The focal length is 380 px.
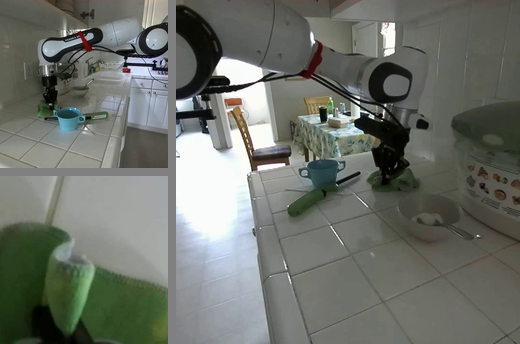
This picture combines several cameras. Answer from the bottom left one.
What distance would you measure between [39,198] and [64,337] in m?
0.06

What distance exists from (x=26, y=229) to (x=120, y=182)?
0.05 meters

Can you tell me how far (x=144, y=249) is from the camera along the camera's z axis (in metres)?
0.19

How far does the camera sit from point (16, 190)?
6.36 inches

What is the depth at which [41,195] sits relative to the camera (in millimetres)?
166

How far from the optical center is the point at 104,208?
0.18m

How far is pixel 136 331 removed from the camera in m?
0.18

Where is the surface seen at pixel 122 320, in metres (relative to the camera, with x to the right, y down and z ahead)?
(0.016, 0.027, 0.179)

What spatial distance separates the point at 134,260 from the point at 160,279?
17 millimetres

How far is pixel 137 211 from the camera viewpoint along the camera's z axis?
0.609ft

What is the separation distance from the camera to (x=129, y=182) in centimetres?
18.1

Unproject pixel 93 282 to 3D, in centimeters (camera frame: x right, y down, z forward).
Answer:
(0.4, 1.0, 17.6)

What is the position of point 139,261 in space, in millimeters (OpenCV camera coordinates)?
(25, 1, 190)

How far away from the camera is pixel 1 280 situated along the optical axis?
0.16 m

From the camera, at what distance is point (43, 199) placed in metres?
0.17

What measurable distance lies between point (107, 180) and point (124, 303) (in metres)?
0.06
